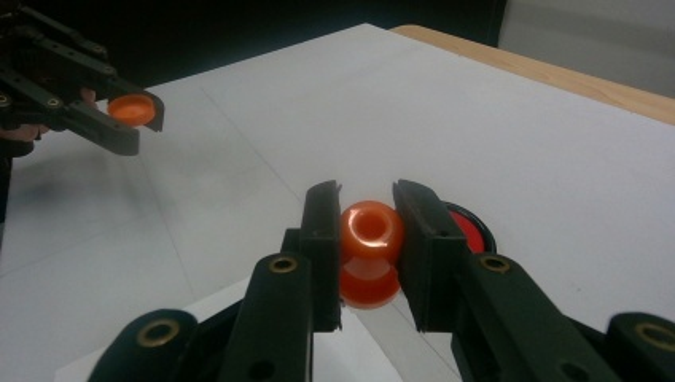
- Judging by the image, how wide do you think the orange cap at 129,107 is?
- 2.6 centimetres.
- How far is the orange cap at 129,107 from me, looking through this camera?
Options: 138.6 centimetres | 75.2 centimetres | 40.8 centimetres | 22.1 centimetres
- 22.1 centimetres
